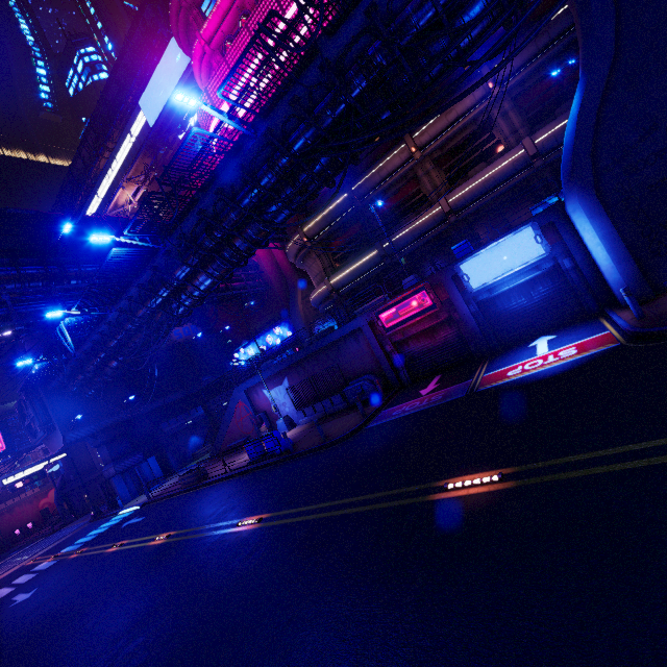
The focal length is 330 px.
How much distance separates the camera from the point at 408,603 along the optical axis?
15.2 feet

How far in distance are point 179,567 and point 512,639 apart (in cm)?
996

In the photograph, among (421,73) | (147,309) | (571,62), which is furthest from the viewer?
(147,309)

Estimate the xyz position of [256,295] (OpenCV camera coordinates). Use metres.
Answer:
(-9.32, -4.63, 40.59)

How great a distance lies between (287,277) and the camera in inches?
1601

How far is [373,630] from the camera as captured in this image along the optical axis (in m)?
4.50

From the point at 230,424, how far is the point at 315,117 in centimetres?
2360

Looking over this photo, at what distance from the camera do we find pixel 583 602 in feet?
11.6

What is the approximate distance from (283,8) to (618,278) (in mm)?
26638

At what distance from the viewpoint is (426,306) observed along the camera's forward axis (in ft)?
57.4

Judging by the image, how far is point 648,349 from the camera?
8438 millimetres

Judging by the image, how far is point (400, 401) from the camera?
1638 cm

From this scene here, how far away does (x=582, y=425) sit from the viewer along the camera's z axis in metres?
6.68

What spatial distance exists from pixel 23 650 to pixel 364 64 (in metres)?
21.2

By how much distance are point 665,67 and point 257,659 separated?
60.8ft

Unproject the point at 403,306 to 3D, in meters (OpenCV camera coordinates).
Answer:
(3.80, -1.43, 18.00)

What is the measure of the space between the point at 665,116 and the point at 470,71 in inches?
259

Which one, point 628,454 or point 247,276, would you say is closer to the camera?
point 628,454

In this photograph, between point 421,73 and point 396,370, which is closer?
point 421,73

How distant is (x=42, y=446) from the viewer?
6044 centimetres

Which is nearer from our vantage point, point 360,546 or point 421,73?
point 360,546

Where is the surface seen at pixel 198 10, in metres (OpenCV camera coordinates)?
(-11.49, -27.46, 28.39)

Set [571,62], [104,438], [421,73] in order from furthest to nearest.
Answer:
[104,438], [571,62], [421,73]
